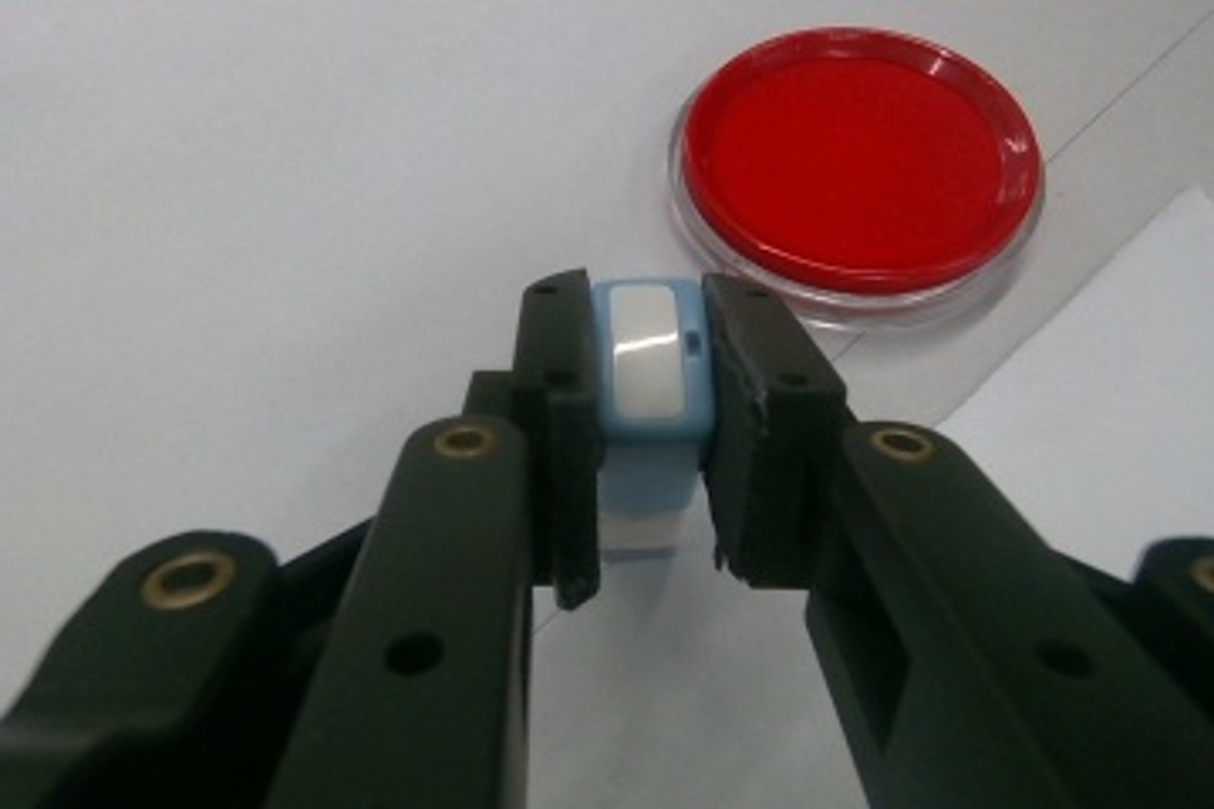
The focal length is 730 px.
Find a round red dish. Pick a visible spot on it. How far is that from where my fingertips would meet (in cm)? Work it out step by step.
Where the fingertips would meet: pixel (626, 373), depth ≈ 10.8 cm
Round red dish: pixel (858, 153), depth ≈ 16.0 cm
Ahead = object depth − fingertip depth = 16.0 − 10.8 = 5.2 cm
Right of the fingertips ≈ 5.3 cm
Down from the fingertips ≈ -5.1 cm
Straight-line distance = √(ahead² + right² + down²) = √(5.2² + 5.3² + (-5.1)²) = 9.0 cm
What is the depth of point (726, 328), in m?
0.101
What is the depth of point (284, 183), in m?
0.184
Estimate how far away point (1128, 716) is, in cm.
4.8
